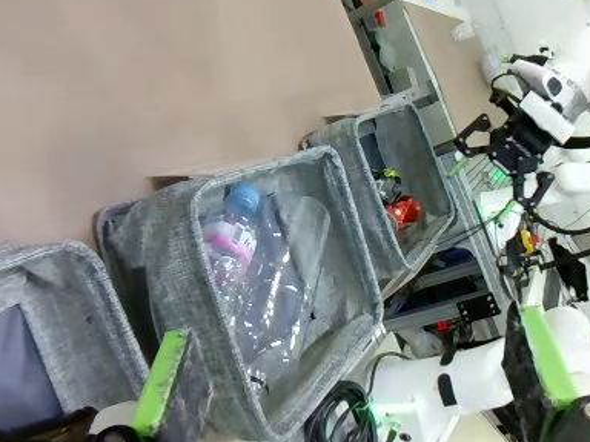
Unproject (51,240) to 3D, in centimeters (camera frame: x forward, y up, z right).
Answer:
(42.2, -1.7, -19.7)

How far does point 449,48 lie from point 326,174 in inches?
62.19

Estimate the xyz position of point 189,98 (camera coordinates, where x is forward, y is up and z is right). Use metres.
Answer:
(0.606, 0.135, -0.119)

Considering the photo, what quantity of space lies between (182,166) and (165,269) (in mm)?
186

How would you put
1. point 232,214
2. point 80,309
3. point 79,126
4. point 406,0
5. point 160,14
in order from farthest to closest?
point 406,0 → point 160,14 → point 232,214 → point 79,126 → point 80,309

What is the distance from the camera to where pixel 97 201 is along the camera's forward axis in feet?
1.54

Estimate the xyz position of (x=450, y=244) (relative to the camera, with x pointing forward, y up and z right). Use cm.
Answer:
(196.1, -9.0, 56.1)

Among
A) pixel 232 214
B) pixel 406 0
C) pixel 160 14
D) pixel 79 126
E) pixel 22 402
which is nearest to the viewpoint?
pixel 22 402

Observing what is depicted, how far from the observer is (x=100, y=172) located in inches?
18.90

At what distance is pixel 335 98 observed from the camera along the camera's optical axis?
0.90m

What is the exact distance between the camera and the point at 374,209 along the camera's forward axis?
72.4 cm

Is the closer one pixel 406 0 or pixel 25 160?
pixel 25 160

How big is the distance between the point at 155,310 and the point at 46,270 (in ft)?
0.29

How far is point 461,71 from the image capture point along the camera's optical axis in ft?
6.71

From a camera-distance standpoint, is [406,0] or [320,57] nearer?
[320,57]

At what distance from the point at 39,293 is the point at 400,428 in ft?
2.41

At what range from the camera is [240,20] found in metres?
0.73

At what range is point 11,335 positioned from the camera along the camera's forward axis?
361 mm

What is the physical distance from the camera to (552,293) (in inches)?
86.32

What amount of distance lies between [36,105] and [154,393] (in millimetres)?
400

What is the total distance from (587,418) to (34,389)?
37.8 cm

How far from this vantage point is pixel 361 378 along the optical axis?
95.1 centimetres
